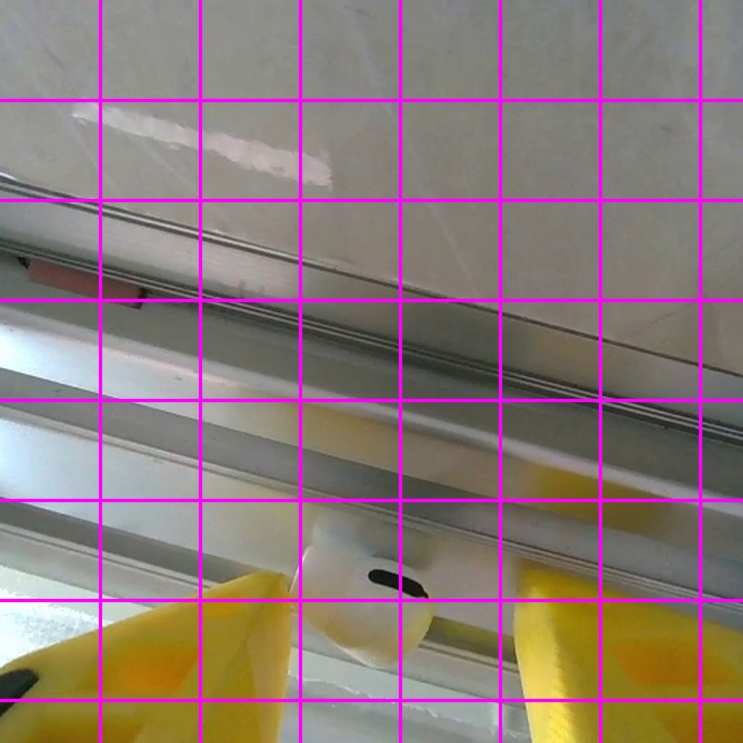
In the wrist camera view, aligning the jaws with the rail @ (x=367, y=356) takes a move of 5 mm left and 38 mm up.
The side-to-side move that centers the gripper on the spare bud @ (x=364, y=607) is 6 mm left.
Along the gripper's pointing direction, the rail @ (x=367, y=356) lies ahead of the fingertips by 7 mm.
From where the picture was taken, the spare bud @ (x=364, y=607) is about 95 mm away.
